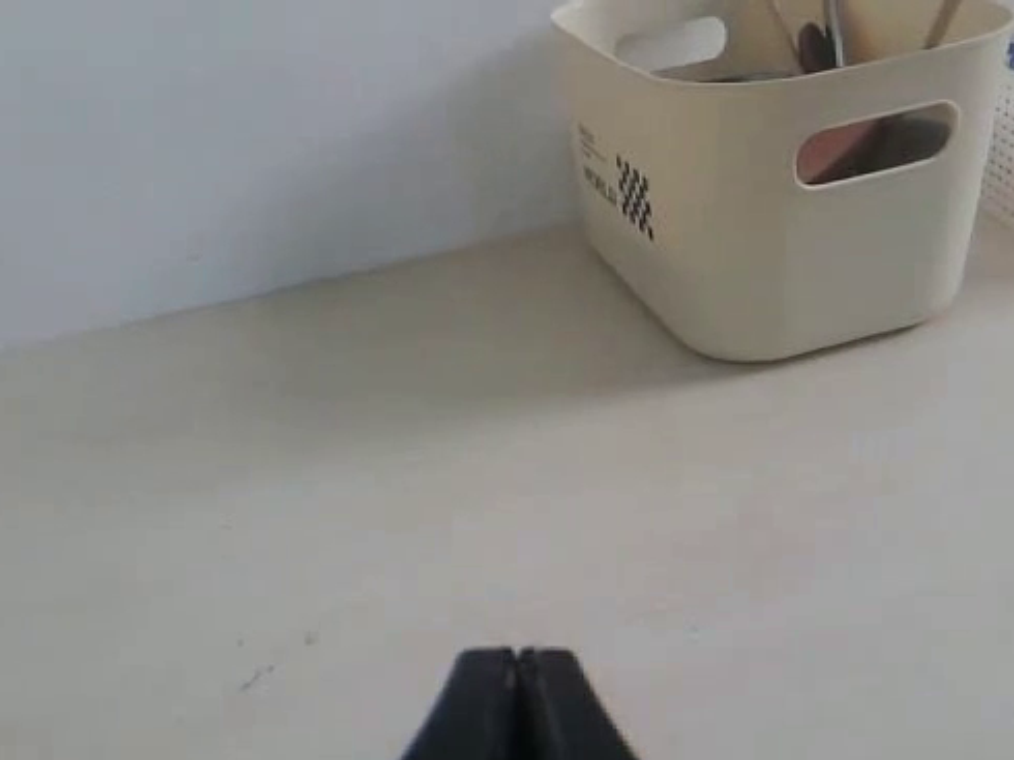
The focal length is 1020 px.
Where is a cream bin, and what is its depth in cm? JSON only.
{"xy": [787, 247], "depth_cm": 47.2}
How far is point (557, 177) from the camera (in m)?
0.69
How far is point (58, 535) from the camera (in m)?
0.48
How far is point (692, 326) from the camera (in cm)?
52.1
